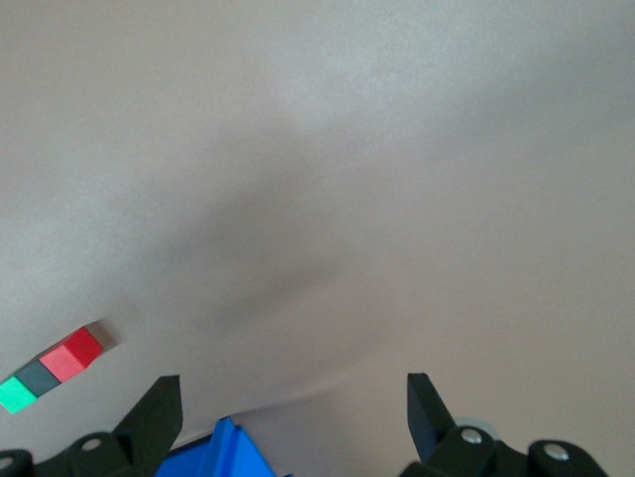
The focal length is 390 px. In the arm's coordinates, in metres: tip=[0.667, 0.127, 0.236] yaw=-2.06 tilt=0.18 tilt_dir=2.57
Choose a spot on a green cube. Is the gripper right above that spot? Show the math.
Green cube: pixel (16, 397)
Where the gripper would land: (310, 229)
Gap right in the image ≈ -0.315 m
Gap up in the image ≈ -0.171 m
Image right, in the arm's axes = (cos(yaw), sin(yaw)) = (cos(-2.06), sin(-2.06)) = (-0.470, -0.883)
Image up, in the arm's axes = (-sin(yaw), cos(yaw)) = (0.883, -0.470)
Move = gap right × image right + gap up × image up = -0.315 × (-0.470, -0.883) + (-0.171) × (0.883, -0.470) = (-0.003, 0.359) m
Goal = tip + move = (0.667, 0.127) + (-0.003, 0.359) = (0.664, 0.486) m
Distance to move = √((-0.003)² + 0.359²) = 0.359 m
Lined up (within 0.02 m)? 0.359 ≥ 0.02, so no
